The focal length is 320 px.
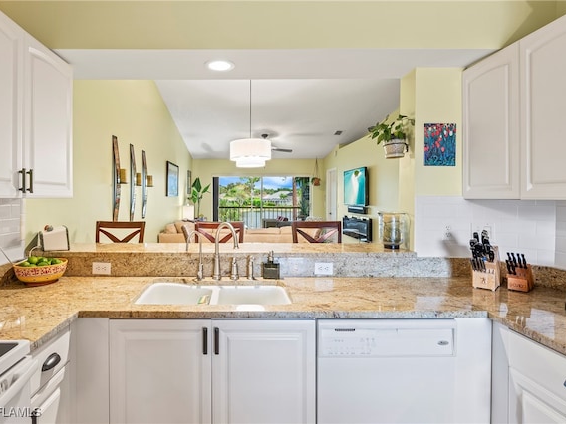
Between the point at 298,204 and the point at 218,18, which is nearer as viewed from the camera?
the point at 218,18

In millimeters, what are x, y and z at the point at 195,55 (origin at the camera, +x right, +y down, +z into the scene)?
(-489, -883, 1827)

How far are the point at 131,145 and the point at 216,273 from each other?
10.1ft

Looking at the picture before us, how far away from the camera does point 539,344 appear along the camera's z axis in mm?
1125

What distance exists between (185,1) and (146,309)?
5.21 ft

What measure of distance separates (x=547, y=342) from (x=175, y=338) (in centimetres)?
139

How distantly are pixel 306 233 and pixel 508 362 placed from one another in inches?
72.9

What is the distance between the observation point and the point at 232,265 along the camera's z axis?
1.90 meters

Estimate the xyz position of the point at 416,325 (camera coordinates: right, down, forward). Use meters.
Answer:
(0.57, 0.48, 1.35)

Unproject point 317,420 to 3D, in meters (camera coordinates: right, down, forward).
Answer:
(0.15, 0.88, 1.36)

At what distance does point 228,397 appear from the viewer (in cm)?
137

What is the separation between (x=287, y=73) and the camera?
6.83 feet

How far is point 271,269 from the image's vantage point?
6.21 feet

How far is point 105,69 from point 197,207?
7.16m

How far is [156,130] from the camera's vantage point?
542 centimetres

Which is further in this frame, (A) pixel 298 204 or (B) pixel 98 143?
(A) pixel 298 204

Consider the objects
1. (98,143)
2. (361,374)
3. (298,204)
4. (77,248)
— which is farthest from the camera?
(298,204)

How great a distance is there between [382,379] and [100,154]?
3282 millimetres

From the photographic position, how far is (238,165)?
16.8 feet

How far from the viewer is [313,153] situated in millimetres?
8779

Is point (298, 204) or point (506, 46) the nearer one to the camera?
point (506, 46)

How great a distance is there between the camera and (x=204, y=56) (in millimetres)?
1836

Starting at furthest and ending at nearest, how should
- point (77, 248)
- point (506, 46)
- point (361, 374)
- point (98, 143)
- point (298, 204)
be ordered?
point (298, 204) > point (98, 143) > point (77, 248) > point (506, 46) > point (361, 374)
